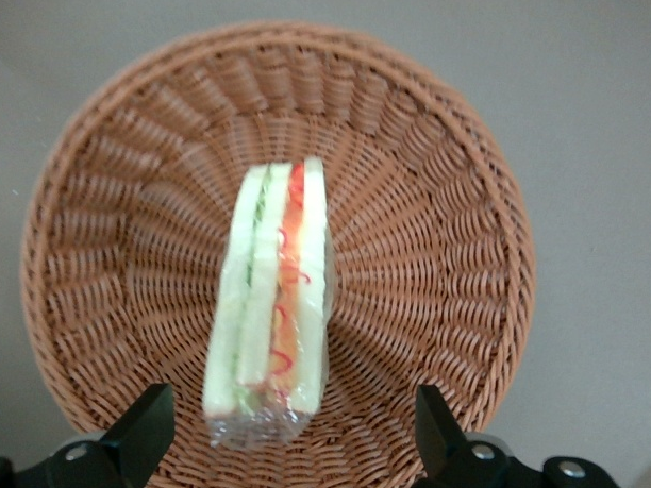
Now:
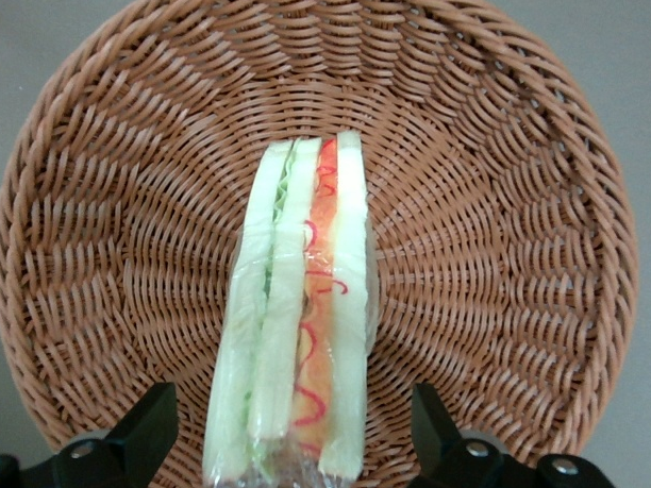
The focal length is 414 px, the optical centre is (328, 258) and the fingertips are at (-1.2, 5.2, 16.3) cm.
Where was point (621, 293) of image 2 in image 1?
[524, 284]
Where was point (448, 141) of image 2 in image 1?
[395, 165]
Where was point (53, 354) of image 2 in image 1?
[70, 341]
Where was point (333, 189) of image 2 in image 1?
[300, 204]
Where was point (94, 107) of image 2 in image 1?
[107, 138]
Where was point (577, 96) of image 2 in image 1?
[486, 134]
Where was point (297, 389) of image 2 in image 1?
[272, 351]
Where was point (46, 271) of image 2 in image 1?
[64, 272]
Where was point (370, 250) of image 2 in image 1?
[329, 251]
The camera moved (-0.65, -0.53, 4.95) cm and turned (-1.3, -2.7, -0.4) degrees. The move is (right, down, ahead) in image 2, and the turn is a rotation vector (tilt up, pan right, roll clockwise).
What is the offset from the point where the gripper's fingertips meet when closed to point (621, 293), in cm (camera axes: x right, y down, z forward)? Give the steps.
Same point in image 1: (524, 284)
Lens distortion: small
Without the rotation = (524, 284) rotated by (1.3, 2.7, 0.4) degrees = (548, 277)
Parallax in x = 548 - 621 = -73 px
Pixels from centre = 548 - 328 = 220 px
Depth = (focal length · move right - pixels from centre · move ahead) / parallax = (414 · (-0.65) - 220 · 4.95) / (-73) = (-269.1 - 1089) / (-73) = -1358.1 / (-73) = 18.6 cm
Right of the camera = (x - centre x) · depth / focal length = (621 - 328) · 18.6 / 414 = 13.2 cm
Down from the camera = (y - centre y) · depth / focal length = (293 - 258) · 18.6 / 414 = 1.6 cm
From the fingertips = (right, down, depth) - fingertips = (13.2, 1.6, 18.6) - (-1.2, 5.2, 16.3) = (14.4, -3.6, 2.3) cm
Is that point where the fingertips would close? no
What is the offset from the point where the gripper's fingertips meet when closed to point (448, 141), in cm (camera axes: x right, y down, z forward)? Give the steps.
Same point in image 1: (395, 165)
Lens distortion: small
Without the rotation = (395, 165) rotated by (1.3, 2.7, 0.4) degrees = (416, 155)
Parallax in x = 416 - 448 = -32 px
Pixels from centre = 416 - 328 = 88 px
Depth = (focal length · move right - pixels from centre · move ahead) / parallax = (414 · (-0.65) - 88 · 4.95) / (-32) = (-269.1 - 435.6) / (-32) = -704.7 / (-32) = 22.0 cm
Right of the camera = (x - centre x) · depth / focal length = (448 - 328) · 22.0 / 414 = 6.4 cm
Down from the camera = (y - centre y) · depth / focal length = (141 - 258) · 22.0 / 414 = -6.2 cm
From the fingertips = (right, down, depth) - fingertips = (6.4, -6.2, 22.0) - (-1.2, 5.2, 16.3) = (7.6, -11.4, 5.7) cm
Is that point where the fingertips would close? no
